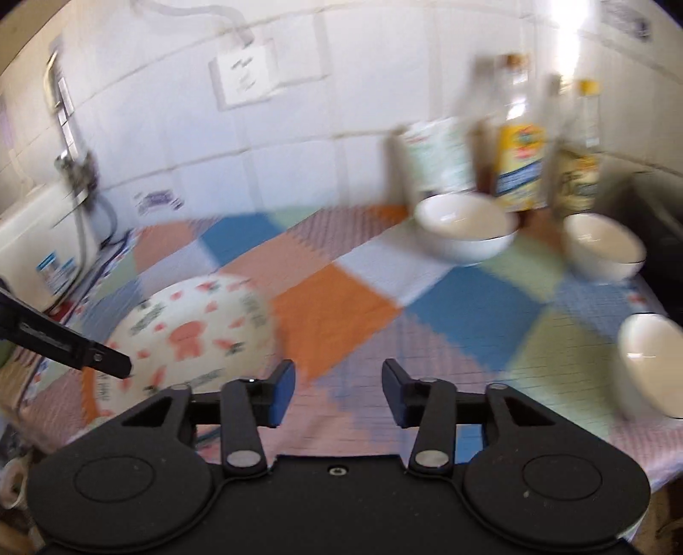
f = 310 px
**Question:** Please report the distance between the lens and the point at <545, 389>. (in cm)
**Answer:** 23.2

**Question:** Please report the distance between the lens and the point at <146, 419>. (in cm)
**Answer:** 7.2

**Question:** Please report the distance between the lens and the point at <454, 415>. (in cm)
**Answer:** 7.4

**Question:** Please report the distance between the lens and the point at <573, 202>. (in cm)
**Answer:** 37.1

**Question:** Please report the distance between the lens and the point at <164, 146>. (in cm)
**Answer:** 46.2

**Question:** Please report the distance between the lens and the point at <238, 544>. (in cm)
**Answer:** 3.6

